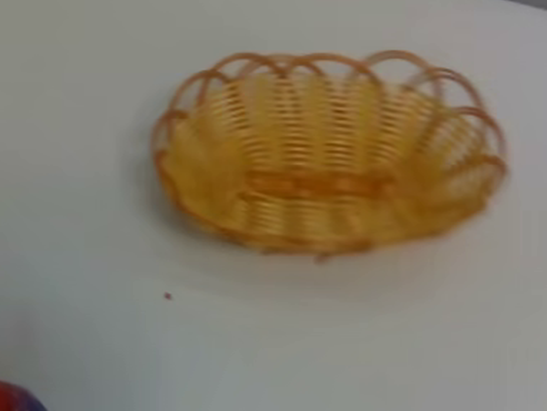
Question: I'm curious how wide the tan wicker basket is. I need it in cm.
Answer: 19.1 centimetres

